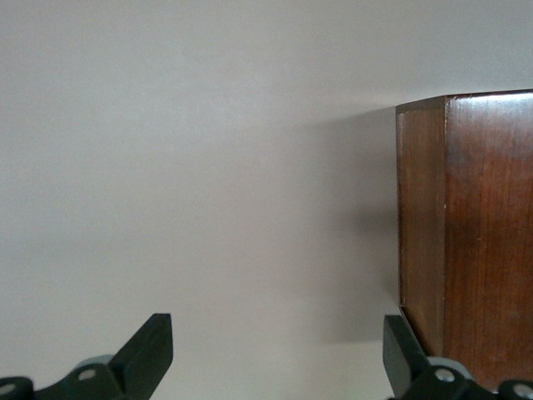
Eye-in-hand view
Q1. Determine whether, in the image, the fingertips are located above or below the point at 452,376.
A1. Above.

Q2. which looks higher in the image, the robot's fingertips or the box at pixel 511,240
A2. The box at pixel 511,240.

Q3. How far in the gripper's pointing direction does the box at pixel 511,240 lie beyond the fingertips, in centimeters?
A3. 22.0cm.

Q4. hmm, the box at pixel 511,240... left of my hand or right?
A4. Right.

